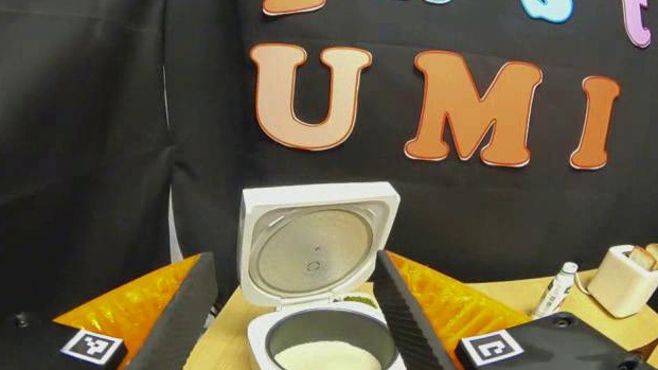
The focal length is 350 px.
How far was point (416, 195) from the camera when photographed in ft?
2.818

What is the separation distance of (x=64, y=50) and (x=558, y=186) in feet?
4.172

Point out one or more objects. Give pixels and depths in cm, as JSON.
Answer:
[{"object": "pot", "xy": [327, 360], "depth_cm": 52.6}]

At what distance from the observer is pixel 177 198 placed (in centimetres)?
99.5

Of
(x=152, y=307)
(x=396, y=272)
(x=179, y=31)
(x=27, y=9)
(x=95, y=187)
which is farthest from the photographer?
(x=179, y=31)

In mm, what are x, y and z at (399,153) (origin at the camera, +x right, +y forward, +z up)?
(178, 833, 86)

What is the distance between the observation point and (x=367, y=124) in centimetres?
82.2

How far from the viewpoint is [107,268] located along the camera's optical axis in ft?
2.372

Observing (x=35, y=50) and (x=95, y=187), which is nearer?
(x=35, y=50)

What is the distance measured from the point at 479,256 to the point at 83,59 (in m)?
1.148

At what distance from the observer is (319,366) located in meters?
0.513

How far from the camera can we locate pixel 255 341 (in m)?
0.472

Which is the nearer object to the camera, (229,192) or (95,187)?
(95,187)

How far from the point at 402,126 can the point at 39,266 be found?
91.6 centimetres

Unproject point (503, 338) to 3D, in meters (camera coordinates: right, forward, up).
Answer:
(0.050, 0.080, -0.053)

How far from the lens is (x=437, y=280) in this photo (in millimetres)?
131

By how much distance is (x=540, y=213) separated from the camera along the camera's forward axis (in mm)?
826

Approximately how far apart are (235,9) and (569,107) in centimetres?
97.5
